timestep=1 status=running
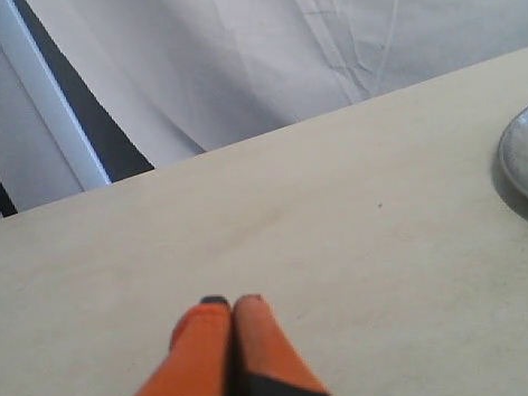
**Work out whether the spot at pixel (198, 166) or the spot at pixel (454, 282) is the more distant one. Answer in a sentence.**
Of the spot at pixel (198, 166) and the spot at pixel (454, 282), the one sitting further away is the spot at pixel (198, 166).

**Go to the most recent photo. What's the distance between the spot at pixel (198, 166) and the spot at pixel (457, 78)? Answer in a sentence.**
The real-world distance between the spot at pixel (198, 166) and the spot at pixel (457, 78) is approximately 31.1 cm.

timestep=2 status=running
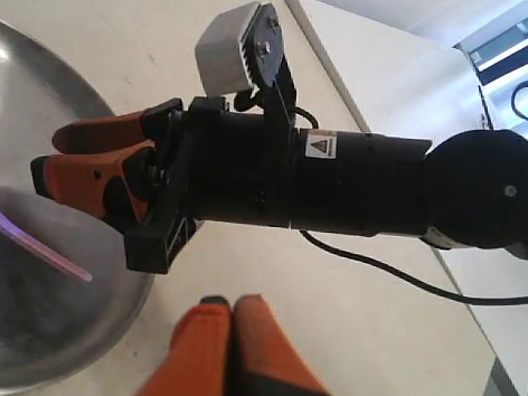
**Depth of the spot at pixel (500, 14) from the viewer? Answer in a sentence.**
The camera sees the spot at pixel (500, 14) at a depth of 198.3 cm.

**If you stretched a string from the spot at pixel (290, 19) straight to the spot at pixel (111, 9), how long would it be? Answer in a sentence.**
The distance from the spot at pixel (290, 19) to the spot at pixel (111, 9) is 44.3 cm.

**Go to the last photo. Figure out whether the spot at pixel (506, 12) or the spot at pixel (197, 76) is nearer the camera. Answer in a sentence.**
In the comparison between the spot at pixel (197, 76) and the spot at pixel (506, 12), the closer to the camera is the spot at pixel (197, 76).

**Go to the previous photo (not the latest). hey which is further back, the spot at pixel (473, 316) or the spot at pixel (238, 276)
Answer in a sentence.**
Of the spot at pixel (473, 316) and the spot at pixel (238, 276), the more remote from the camera is the spot at pixel (238, 276).

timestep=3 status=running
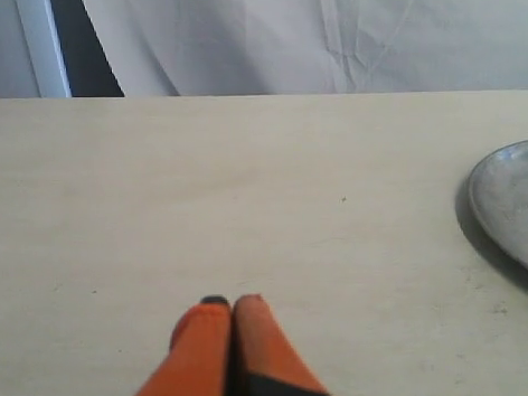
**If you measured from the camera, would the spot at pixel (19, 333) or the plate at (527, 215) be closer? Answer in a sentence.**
Checking the spot at pixel (19, 333) against the plate at (527, 215), the one with less depth is the spot at pixel (19, 333).

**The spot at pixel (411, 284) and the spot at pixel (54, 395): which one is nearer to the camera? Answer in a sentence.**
For the spot at pixel (411, 284) versus the spot at pixel (54, 395), closer to the camera is the spot at pixel (54, 395).

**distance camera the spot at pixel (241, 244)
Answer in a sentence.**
From where the picture was taken, the spot at pixel (241, 244) is about 41.8 cm away.

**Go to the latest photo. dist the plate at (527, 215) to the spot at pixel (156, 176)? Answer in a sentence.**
The distance separating the plate at (527, 215) and the spot at pixel (156, 176) is roughly 31.2 cm.

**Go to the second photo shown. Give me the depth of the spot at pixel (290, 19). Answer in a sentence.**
The estimated depth of the spot at pixel (290, 19) from the camera is 90.5 cm.

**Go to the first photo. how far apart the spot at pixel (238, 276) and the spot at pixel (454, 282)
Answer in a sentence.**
The Euclidean distance from the spot at pixel (238, 276) to the spot at pixel (454, 282) measures 16.3 cm.

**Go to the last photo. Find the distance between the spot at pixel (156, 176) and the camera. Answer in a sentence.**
The spot at pixel (156, 176) is at a depth of 50.1 cm.

